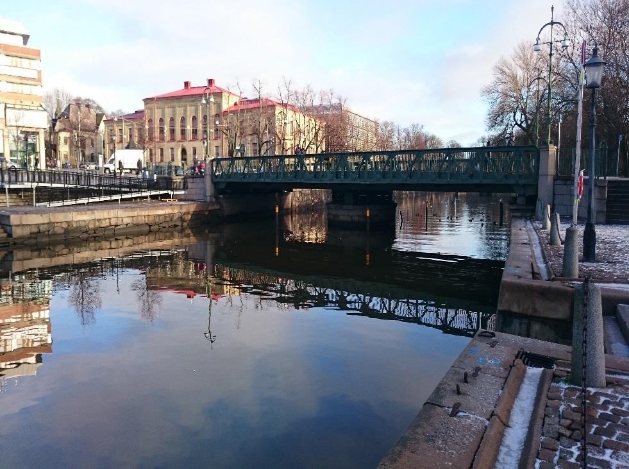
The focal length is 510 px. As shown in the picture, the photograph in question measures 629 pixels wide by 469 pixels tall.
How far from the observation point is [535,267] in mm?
11633

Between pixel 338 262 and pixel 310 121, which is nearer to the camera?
pixel 338 262

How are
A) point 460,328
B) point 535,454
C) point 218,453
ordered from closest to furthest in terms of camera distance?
1. point 535,454
2. point 218,453
3. point 460,328

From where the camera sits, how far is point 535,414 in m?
5.42

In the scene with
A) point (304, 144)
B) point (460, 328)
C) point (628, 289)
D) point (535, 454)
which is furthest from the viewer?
point (304, 144)

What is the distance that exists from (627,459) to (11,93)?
7076 centimetres

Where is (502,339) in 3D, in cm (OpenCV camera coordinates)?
(287, 160, 784)

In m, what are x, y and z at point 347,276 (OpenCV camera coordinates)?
(1.36, 1.70, 20.86)

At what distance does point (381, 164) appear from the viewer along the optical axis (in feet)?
112

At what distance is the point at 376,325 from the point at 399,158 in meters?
21.8

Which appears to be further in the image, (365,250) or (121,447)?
(365,250)

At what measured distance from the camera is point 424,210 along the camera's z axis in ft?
200

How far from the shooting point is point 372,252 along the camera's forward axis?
27594 mm

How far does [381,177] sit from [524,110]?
28142mm

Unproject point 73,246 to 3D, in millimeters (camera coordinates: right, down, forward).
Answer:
(-13154, 630, 27953)

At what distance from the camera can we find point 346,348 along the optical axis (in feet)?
37.0

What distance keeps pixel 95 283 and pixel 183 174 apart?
128 ft

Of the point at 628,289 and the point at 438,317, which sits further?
the point at 438,317

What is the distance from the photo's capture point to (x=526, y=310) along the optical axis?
9.26 metres

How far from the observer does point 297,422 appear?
305 inches

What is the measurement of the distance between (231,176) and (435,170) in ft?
56.0

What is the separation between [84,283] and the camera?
733 inches

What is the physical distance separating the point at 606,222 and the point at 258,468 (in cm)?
2120
